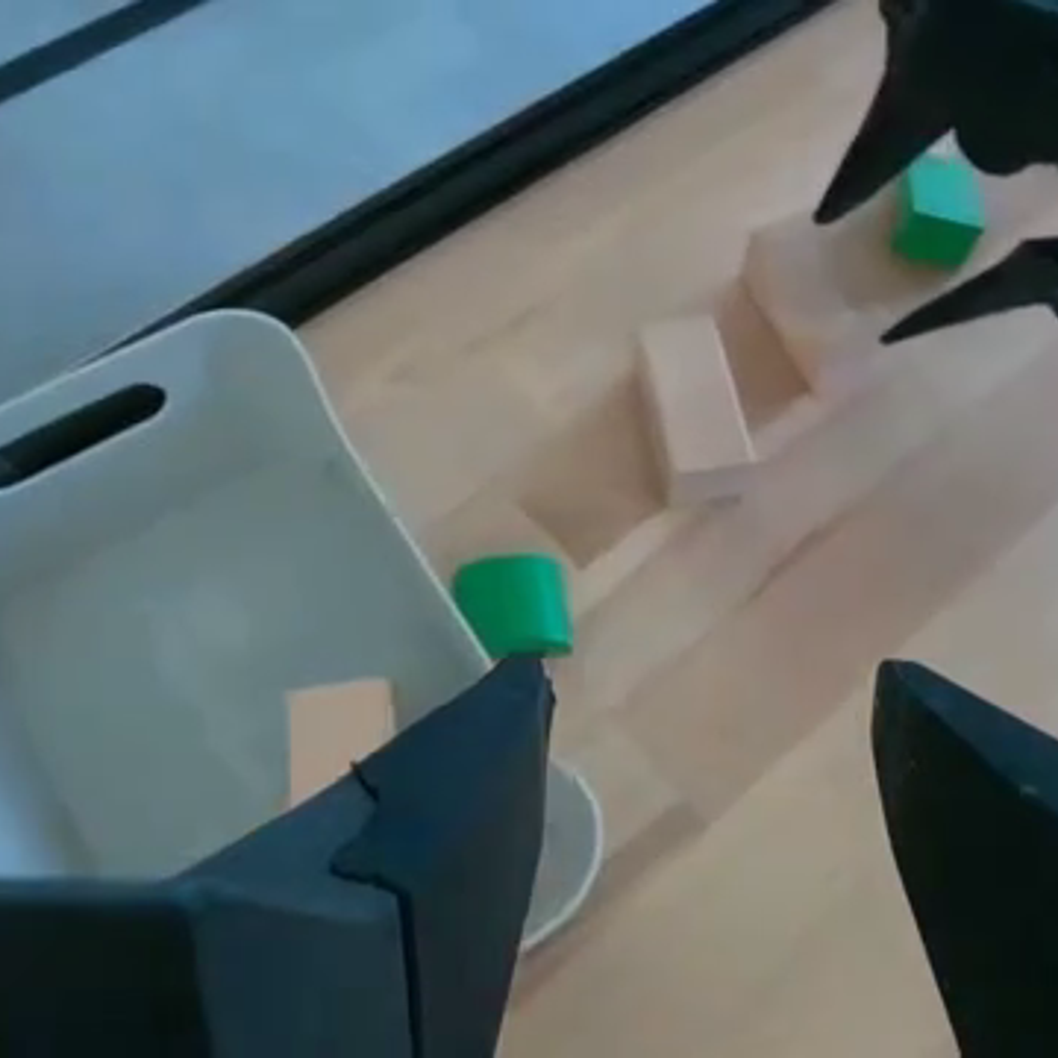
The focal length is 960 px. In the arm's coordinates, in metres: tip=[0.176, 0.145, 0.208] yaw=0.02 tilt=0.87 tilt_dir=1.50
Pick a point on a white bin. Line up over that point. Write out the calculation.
White bin: pixel (66, 630)
Going straight down, the gripper lands at: (590, 935)
Gap right in the image ≈ -0.177 m
Gap up in the image ≈ 0.090 m
Image right, in the arm's axes = (cos(yaw), sin(yaw)) = (cos(0.02), sin(0.02)) = (1.000, 0.020)
Image up, in the arm's axes = (-sin(yaw), cos(yaw)) = (-0.020, 1.000)
Move = gap right · image right + gap up · image up = -0.177 · (1.000, 0.020) + 0.090 · (-0.020, 1.000) = (-0.179, 0.086) m
Target = tip + move = (0.176, 0.145) + (-0.179, 0.086) = (-0.003, 0.231) m
Length of the move = √((-0.179)² + 0.086²) = 0.199 m
Lined up before the move (within 0.02 m)? 0.199 ≥ 0.02, so no
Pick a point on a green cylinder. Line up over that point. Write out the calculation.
Green cylinder: pixel (518, 603)
Going straight down, the gripper lands at: (590, 935)
Gap right in the image ≈ -0.028 m
Gap up in the image ≈ 0.100 m
Image right, in the arm's axes = (cos(yaw), sin(yaw)) = (cos(0.02), sin(0.02)) = (1.000, 0.020)
Image up, in the arm's axes = (-sin(yaw), cos(yaw)) = (-0.020, 1.000)
Move = gap right · image right + gap up · image up = -0.028 · (1.000, 0.020) + 0.100 · (-0.020, 1.000) = (-0.030, 0.099) m
Target = tip + move = (0.176, 0.145) + (-0.030, 0.099) = (0.146, 0.244) m
Length of the move = √((-0.030)² + 0.099²) = 0.103 m
Lined up before the move (within 0.02 m)? 0.103 ≥ 0.02, so no
